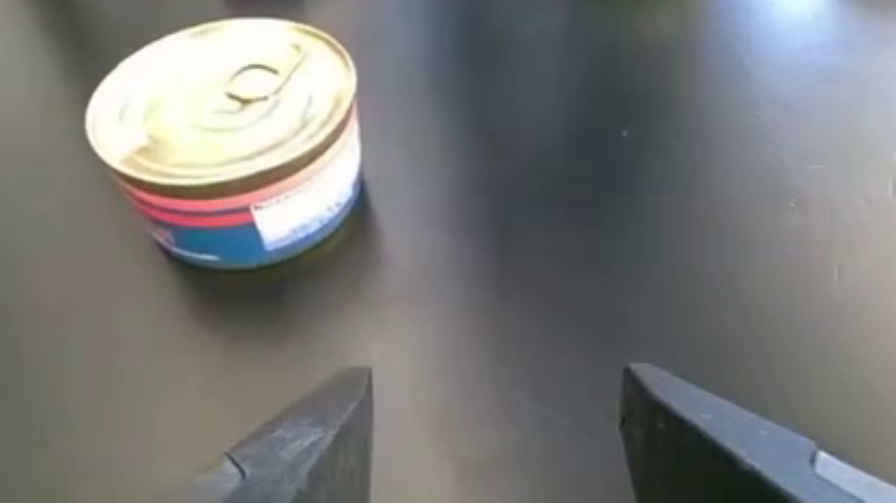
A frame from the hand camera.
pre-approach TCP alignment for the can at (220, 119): left 3.2 in, then up 1.0 in
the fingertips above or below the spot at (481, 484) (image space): above
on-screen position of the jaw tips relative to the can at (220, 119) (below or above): below
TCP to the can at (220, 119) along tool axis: 5.0 in
